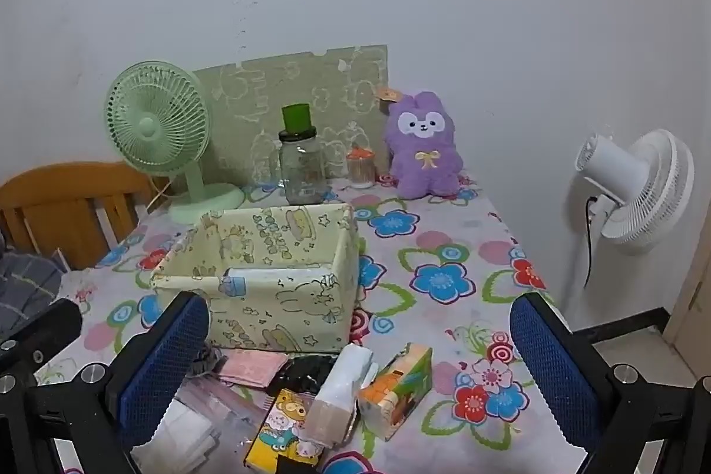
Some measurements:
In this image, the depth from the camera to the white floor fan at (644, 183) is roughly 0.583m.
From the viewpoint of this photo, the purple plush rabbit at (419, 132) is 0.673m away.
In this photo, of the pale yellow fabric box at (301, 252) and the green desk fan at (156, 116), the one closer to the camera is the pale yellow fabric box.
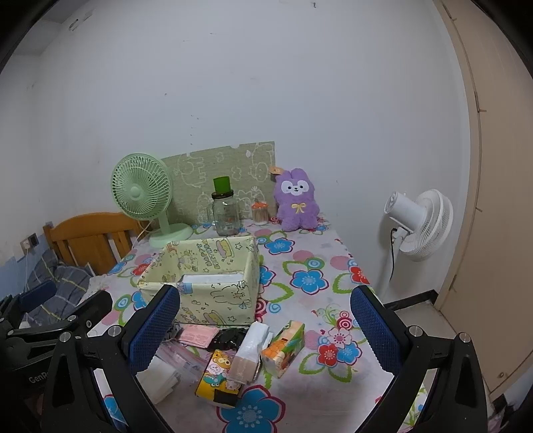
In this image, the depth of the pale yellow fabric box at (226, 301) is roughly 0.296m.
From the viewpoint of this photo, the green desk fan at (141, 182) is 0.505m away.
